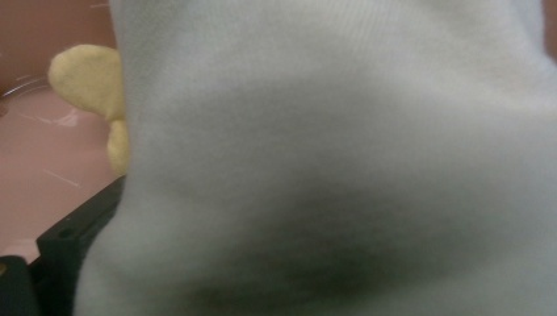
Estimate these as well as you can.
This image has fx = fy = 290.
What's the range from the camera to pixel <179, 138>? 5.4 centimetres or so.
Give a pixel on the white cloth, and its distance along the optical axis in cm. <329, 158>, 4.9 centimetres
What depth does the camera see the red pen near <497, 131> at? I can't spot any red pen.
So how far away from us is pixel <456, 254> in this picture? About 5.2 centimetres from the camera.
